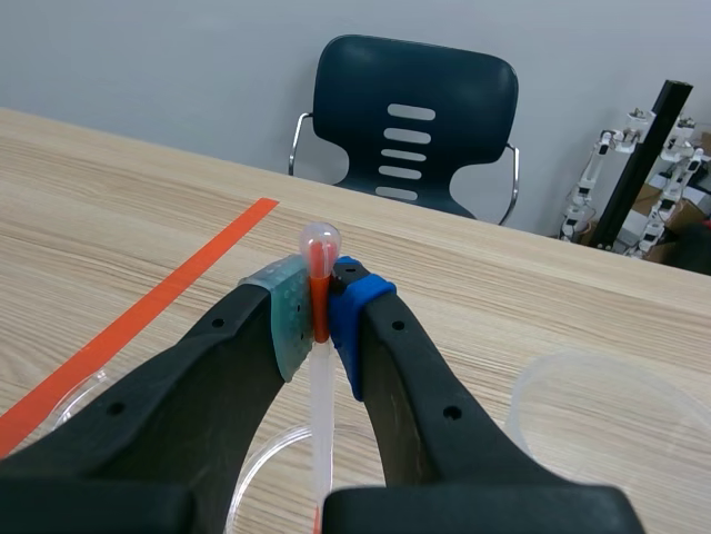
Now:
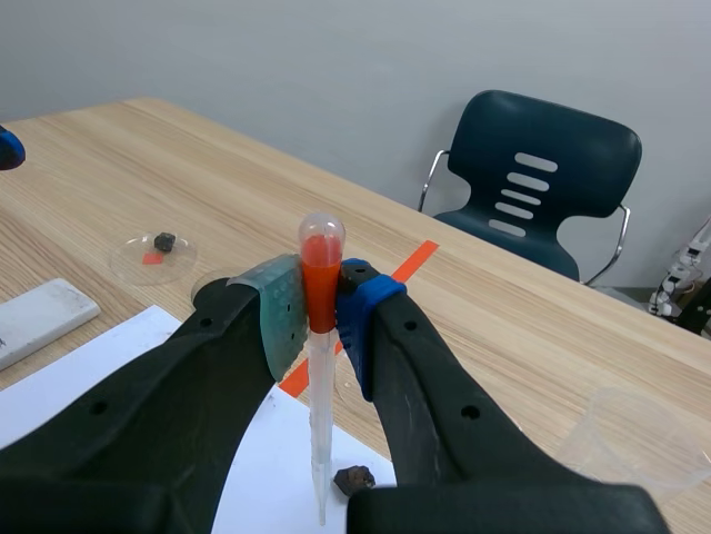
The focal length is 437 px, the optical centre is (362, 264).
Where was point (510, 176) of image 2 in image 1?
[387, 132]
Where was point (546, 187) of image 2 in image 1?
[427, 139]
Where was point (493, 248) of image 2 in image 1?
[357, 195]
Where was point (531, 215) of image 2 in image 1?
[419, 174]
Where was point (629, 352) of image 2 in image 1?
[552, 293]
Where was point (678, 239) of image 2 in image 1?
[568, 181]
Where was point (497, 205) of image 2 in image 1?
[380, 169]
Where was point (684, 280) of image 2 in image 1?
[581, 221]
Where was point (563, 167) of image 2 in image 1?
[441, 113]
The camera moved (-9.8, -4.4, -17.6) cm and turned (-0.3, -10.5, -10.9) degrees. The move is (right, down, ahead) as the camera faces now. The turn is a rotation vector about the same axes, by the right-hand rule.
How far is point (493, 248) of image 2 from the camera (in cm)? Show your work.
Match in image 1: (357, 195)
Lens distortion: small
Corrected for the turn = (357, 195) rotated by (0.3, 10.5, 10.9) degrees = (451, 199)
Shift in y = 199 - 248 = -49 px
Pixels from centre = 199 - 264 = -65 px
Depth = (focal length · move down - pixels from centre · move ahead) / shift = (437 · (-4.4) - (-65) · (-17.6)) / (-49) = (-1922.8 - 1144) / (-49) = -3066.8 / (-49) = 62.6 cm
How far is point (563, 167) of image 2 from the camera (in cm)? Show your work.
Match in image 1: (441, 113)
Lens distortion: small
Corrected for the turn = (441, 113) rotated by (0.3, 10.5, 10.9) degrees = (557, 128)
Shift in y = 128 - 167 = -39 px
Pixels from centre = 128 - 264 = -136 px
Depth = (focal length · move down - pixels from centre · move ahead) / shift = (437 · (-4.4) - (-136) · (-17.6)) / (-39) = (-1922.8 - 2393.6) / (-39) = -4316.4 / (-39) = 110.7 cm
